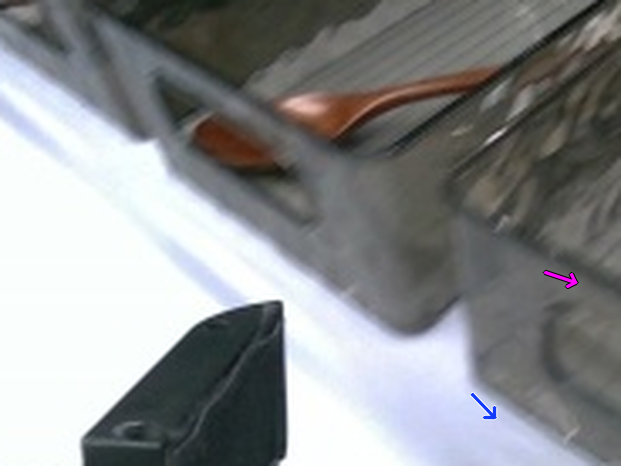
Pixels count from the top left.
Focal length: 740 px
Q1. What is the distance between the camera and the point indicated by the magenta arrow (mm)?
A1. 149 mm or so.

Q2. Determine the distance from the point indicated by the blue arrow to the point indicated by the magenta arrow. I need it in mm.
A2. Close to 76 mm.

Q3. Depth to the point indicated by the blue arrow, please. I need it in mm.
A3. Close to 210 mm.

